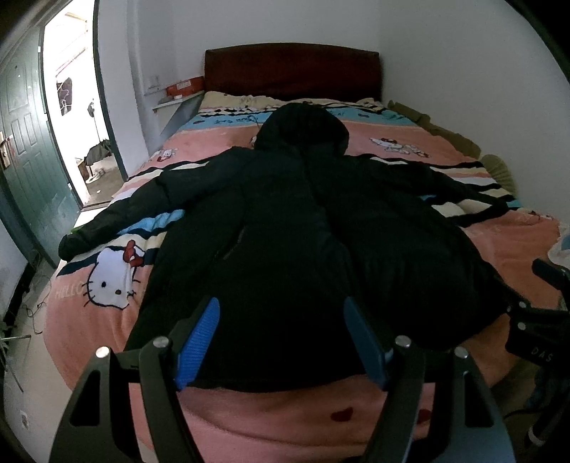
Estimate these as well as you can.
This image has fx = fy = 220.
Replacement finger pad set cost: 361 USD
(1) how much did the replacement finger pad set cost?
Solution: The replacement finger pad set cost 361 USD.
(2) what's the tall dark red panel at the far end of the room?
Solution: It's the headboard of the bed.
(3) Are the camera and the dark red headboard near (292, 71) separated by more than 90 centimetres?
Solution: yes
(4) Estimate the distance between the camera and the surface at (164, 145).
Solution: 89.7 centimetres
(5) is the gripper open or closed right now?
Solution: The gripper is open, with a wide gap between its two blue-padded fingers.
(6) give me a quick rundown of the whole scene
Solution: It's a bedroom with a black hooded garment spread out flat on a bed with a pink patterned cover. There's a dark red headboard against a pale wall at the far end, and a door stands open on the left. Black gripper fingers with blue pads are in the foreground, and part of another black device shows at the right edge.
